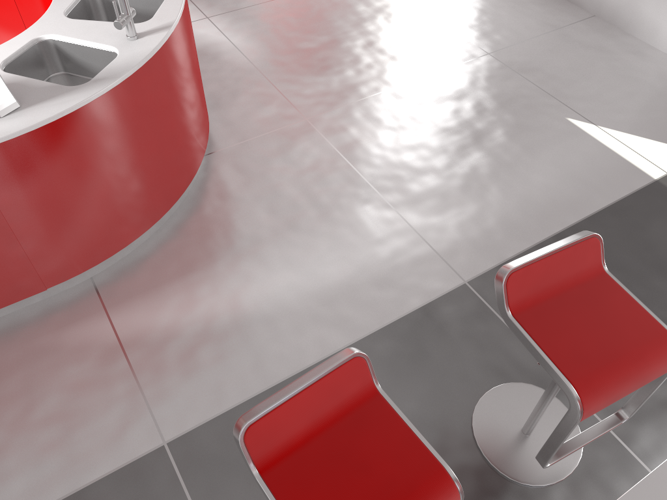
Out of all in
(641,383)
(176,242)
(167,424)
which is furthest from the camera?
(176,242)

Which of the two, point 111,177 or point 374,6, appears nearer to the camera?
point 111,177

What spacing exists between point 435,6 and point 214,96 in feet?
6.63

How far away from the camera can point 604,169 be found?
3.30 m

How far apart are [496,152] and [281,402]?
8.03ft

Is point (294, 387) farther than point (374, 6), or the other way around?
point (374, 6)

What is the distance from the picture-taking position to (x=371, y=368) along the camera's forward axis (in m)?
1.54

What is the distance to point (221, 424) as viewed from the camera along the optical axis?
2263 mm

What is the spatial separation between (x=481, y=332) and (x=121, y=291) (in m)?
1.65

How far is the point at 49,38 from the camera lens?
2505 mm

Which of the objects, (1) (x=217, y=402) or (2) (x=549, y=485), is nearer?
(2) (x=549, y=485)

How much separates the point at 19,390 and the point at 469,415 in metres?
1.82

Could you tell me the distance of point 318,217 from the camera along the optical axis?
3015 millimetres

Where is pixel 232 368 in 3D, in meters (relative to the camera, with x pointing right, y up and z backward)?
(-0.42, -0.50, -2.43)

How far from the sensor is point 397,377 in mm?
2406

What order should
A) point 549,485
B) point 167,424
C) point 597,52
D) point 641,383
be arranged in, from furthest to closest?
point 597,52 → point 167,424 → point 549,485 → point 641,383

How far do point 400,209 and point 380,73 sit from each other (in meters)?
1.30

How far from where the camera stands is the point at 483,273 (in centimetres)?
278

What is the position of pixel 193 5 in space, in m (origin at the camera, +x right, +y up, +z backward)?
(-1.10, 1.92, -4.54)

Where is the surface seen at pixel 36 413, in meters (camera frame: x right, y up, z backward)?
(-1.18, -0.65, -2.28)

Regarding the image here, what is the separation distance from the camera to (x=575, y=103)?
372cm

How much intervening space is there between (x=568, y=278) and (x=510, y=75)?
8.30ft

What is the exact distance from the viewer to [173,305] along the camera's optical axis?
8.64 ft
